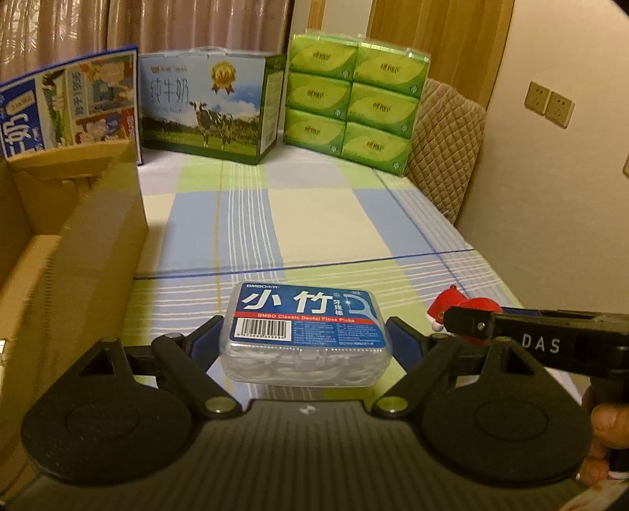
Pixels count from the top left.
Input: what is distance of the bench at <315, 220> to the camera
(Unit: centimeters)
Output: 41.1 centimeters.
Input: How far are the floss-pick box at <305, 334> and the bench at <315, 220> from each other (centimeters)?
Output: 29.6 centimeters.
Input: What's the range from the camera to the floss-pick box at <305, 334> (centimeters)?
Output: 12.6 centimeters.
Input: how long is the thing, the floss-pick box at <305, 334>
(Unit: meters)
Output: 0.077 meters.
